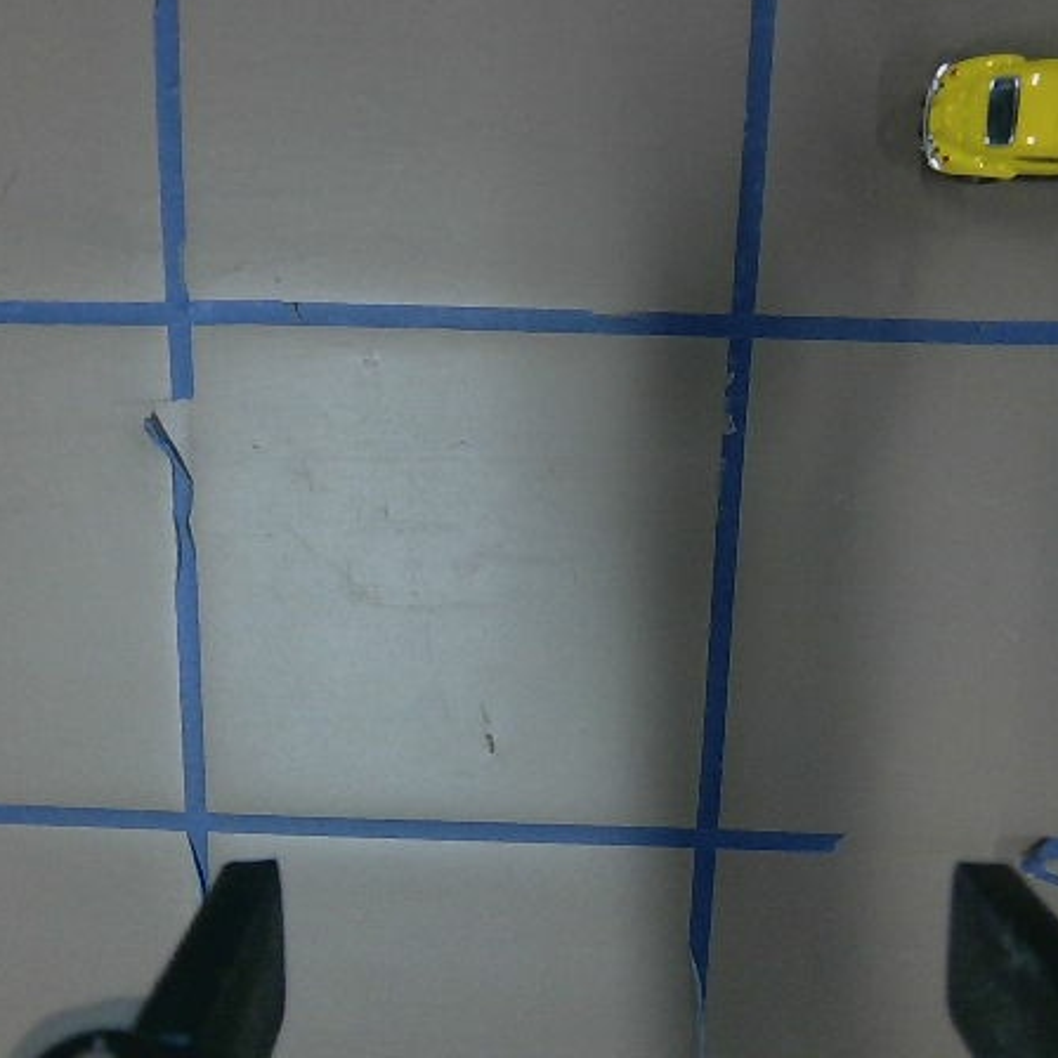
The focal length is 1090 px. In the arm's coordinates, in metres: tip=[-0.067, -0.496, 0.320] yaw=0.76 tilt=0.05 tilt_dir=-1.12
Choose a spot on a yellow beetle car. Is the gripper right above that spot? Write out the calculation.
Yellow beetle car: at (1002, 114)
Going straight down, the gripper lands at: (567, 507)
Offset right in the picture ≈ 0.168 m
Offset up in the picture ≈ 0.155 m
Picture right, in the arm's axes = (cos(yaw), sin(yaw)) = (cos(0.76), sin(0.76)) = (0.725, 0.689)
Picture up, in the arm's axes = (-sin(yaw), cos(yaw)) = (-0.689, 0.725)
Move = offset right × picture right + offset up × picture up = 0.168 × (0.725, 0.689) + 0.155 × (-0.689, 0.725) = (0.015, 0.228) m
New position = tip + move = (-0.067, -0.496) + (0.015, 0.228) = (-0.052, -0.268) m
Length of the move = √(0.015² + 0.228²) = 0.228 m
Lined up (within 0.02 m)? 0.228 ≥ 0.02, so no
